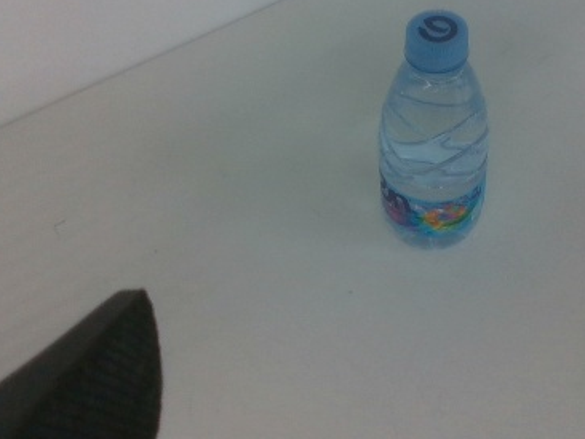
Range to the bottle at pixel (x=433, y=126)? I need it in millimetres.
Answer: 378 millimetres
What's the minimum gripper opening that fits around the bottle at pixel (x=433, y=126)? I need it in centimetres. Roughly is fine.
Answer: 6 centimetres
